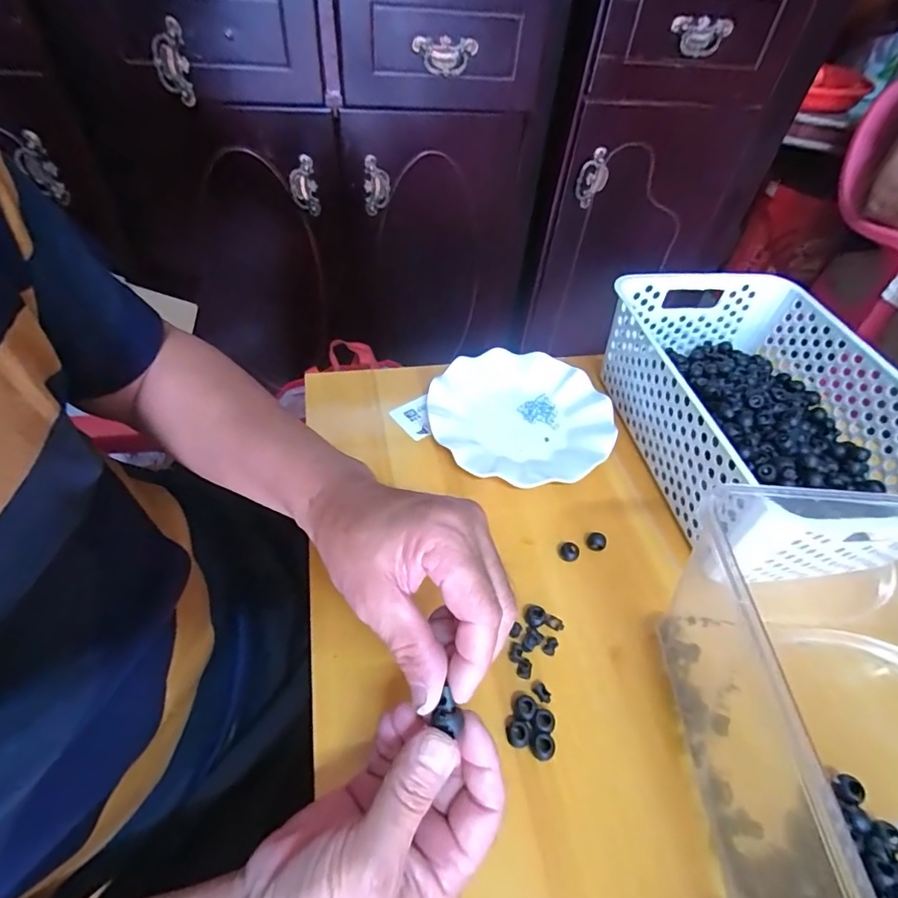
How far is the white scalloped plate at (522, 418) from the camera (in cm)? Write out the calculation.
Endpoints: (428, 418), (614, 418)
Real size ≈ 19.1 cm
Size in the image = 614 − 428 = 186 px
Focal length ≈ 500 px
Depth = focal length × real size ÷ size in the image = 500 × 19.1 ÷ 186 = 51.3 cm
